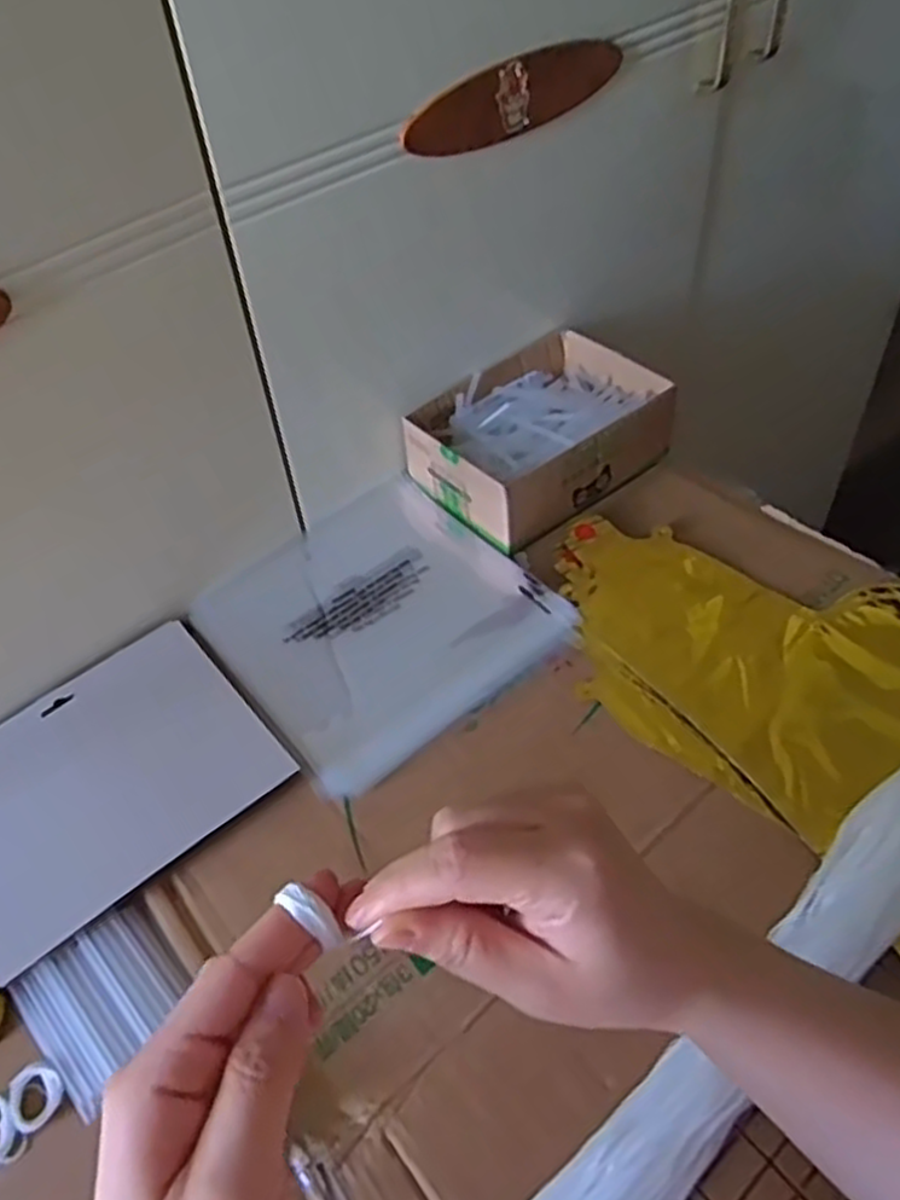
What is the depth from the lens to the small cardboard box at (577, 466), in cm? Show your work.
Edges: (432, 499), (645, 367)
Actual size across the line of sight ≈ 20.3 cm
Apparent size = √((645 − 432)² + (499 − 367)²) = 251 px
Focal length ≈ 860 px
Distance from the camera = focal length × actual size ÷ apparent size = 860 × 20.3 ÷ 251 = 69.6 cm
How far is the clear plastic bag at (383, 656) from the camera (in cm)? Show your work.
Edges: (281, 738), (520, 564)
Actual size across the line of sight ≈ 21.6 cm
Apparent size = √((520 − 281)² + (738 − 564)²) = 296 px
Distance from the camera = focal length × actual size ÷ apparent size = 860 × 21.6 ÷ 296 = 62.8 cm
